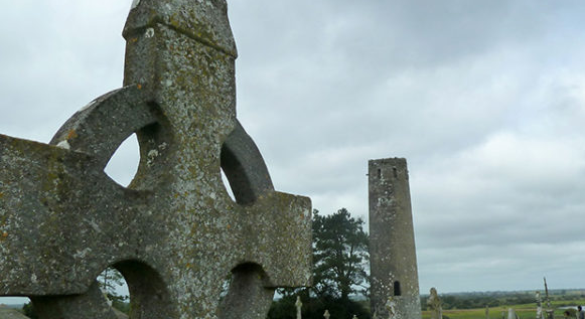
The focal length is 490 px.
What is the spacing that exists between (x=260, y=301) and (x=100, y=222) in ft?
4.14

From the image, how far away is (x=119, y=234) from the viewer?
2.34 metres

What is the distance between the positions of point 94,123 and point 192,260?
0.86 metres

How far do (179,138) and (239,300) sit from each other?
44.3 inches

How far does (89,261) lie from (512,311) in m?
18.7

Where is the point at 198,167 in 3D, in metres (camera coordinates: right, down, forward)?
(-0.52, 0.05, 2.79)

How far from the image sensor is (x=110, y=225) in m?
2.30

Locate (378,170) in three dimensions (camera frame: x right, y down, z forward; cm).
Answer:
(566, 74, 3209)

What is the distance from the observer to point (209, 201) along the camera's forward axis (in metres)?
2.81

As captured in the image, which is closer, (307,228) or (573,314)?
(307,228)

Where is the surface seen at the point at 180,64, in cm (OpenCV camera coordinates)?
(-62, -53, 280)

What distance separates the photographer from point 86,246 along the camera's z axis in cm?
219

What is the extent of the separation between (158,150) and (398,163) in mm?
30262

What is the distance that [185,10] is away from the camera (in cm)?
291

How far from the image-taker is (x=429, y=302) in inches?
846

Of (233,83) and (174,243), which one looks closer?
(174,243)

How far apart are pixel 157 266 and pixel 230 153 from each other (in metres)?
0.90

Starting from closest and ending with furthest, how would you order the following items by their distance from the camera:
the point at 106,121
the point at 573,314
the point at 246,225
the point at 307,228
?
the point at 106,121 < the point at 246,225 < the point at 307,228 < the point at 573,314

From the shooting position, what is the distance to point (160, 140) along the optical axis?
8.94 ft

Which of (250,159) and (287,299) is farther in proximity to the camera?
(287,299)

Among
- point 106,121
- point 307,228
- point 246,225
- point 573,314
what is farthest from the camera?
point 573,314

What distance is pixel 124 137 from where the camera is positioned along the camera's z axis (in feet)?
8.07

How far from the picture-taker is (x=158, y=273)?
2478 millimetres
